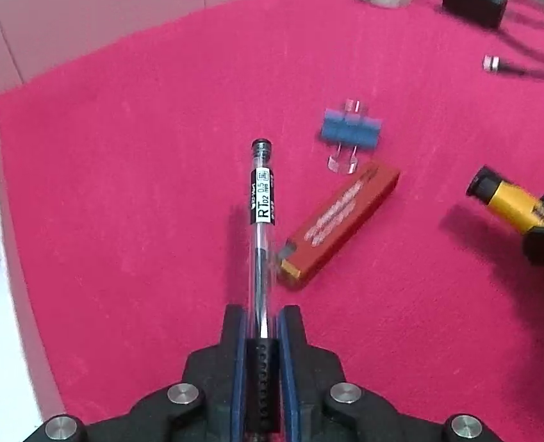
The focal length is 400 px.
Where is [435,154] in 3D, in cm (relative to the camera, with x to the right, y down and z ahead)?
(9.6, -3.9, 21.7)

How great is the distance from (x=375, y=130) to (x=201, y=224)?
107 millimetres

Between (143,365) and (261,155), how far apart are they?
0.315 feet

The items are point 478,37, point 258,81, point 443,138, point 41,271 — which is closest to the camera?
point 41,271

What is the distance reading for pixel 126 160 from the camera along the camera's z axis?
21.5cm

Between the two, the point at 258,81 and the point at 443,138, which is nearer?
the point at 443,138

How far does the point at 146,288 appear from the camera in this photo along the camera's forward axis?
0.541ft

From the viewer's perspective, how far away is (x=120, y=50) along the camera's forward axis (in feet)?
1.005

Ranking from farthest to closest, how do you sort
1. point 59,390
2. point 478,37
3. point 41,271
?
point 478,37, point 41,271, point 59,390

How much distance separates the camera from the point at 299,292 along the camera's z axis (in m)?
0.164

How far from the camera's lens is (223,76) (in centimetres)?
26.8

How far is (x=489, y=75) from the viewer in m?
0.280

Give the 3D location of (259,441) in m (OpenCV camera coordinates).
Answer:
(-0.003, 0.062, 0.098)

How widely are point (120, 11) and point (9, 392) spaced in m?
0.320

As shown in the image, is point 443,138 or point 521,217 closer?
point 521,217

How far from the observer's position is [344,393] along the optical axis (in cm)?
7.8

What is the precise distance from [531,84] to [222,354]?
0.337m

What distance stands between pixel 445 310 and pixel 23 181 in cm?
24.1

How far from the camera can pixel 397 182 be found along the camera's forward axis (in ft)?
0.666

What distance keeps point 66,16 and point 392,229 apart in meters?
0.312

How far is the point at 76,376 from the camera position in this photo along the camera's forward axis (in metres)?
0.138

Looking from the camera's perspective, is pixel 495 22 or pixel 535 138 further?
pixel 495 22

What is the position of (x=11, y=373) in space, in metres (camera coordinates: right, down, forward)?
(-0.112, 0.066, 0.134)
